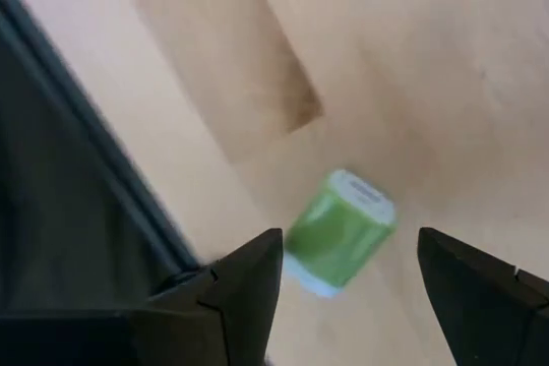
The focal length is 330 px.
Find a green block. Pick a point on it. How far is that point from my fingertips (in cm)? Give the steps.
Where the fingertips would meet: at (349, 241), depth ≈ 10.9 cm
Green block: at (344, 225), depth ≈ 10.6 cm
Ahead = object depth − fingertip depth = 10.6 − 10.9 = -0.3 cm
Right of the fingertips ≈ -0.2 cm
Down from the fingertips ≈ -0.6 cm
Total distance = √(ahead² + right² + down²) = √((-0.3)² + (-0.2)² + (-0.6)²) = 0.7 cm
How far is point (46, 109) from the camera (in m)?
0.144
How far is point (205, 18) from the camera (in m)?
0.112
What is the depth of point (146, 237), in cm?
16.0
